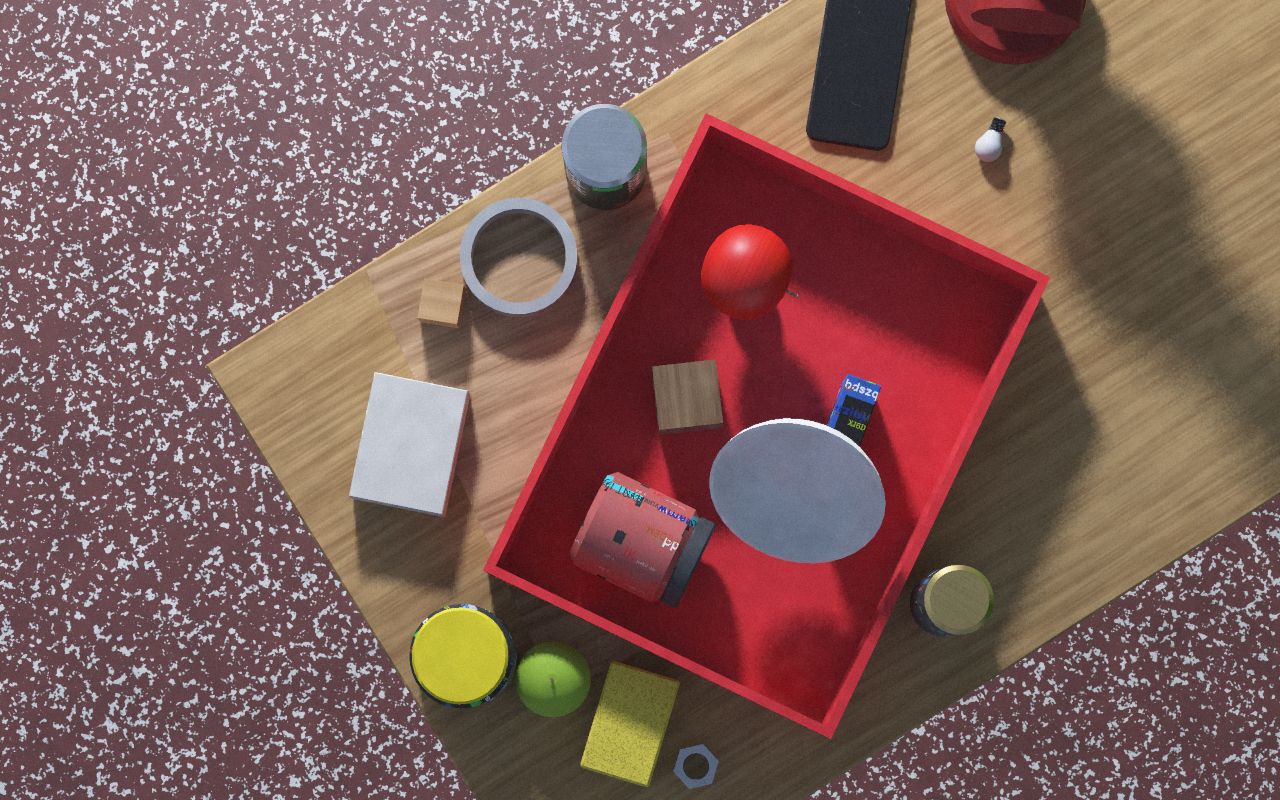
Q1. Along the viewing direction, how far away is the can at 952,601 in m? Round it. Tell me briefly.
A1. Approximately 2.3 m.

Q2. What is the distance between the camera and the nut at 707,776 in m? Round it. Answer in a sentence.
A2. The depth is 2.4 m.

Q3. In terms of distance from the camera, by what margin does the spot at pixel 613,100 exceed the spot at pixel 757,672 in m? Round it. Tell me briefly.
A3. by 1.0 m

Q4. Seen from the camera, which is farther off, the spot at pixel 773,161 or the spot at pixel 492,174? Answer in a sentence.
A4. The spot at pixel 492,174, it's more distant.

Q5. Order the spot at pixel 749,18 and the spot at pixel 709,731 by distance to the camera: which is closest? Answer in a sentence.
A5. The nearer one is the spot at pixel 709,731.

Q6. How far is the block at 687,397 to the can at 952,601 in m? Round it. Tell me briefly.
A6. Around 0.3 m, point to point.

Q7. Depth to the block at 687,397, please. (in m) Round it. Tell me briefly.
A7. Depth: 2.4 m.

